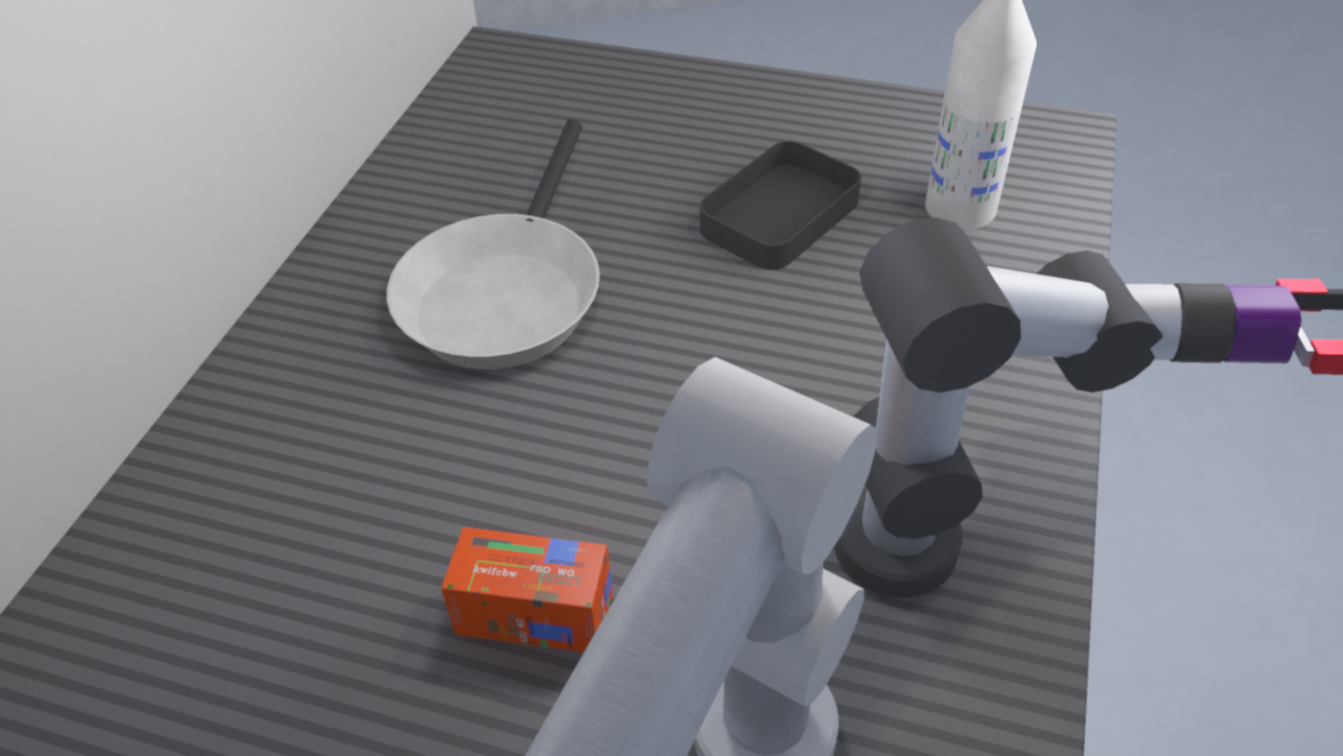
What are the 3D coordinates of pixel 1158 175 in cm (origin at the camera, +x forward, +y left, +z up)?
(262.3, -114.0, 47.5)

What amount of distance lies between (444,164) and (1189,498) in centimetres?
140.7

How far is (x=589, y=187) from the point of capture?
1.457m

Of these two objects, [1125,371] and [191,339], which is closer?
[1125,371]

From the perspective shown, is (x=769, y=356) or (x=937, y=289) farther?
(x=769, y=356)

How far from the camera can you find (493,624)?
0.984m

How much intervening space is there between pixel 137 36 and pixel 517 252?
18.49 inches

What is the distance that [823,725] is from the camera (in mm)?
905

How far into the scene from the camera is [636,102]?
5.216ft

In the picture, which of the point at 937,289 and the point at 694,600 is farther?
the point at 937,289

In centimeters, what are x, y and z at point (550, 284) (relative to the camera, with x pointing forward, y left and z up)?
(132.4, 14.3, 11.1)

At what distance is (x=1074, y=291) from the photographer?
940mm

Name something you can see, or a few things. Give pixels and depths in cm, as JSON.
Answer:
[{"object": "pan", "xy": [498, 281], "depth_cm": 133.0}, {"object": "box", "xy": [528, 589], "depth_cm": 95.1}]

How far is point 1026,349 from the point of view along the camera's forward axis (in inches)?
35.60

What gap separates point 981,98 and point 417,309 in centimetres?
68.3

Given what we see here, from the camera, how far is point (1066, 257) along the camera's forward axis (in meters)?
1.022

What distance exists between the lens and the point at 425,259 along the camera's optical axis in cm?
132.3

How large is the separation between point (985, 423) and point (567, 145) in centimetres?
62.1
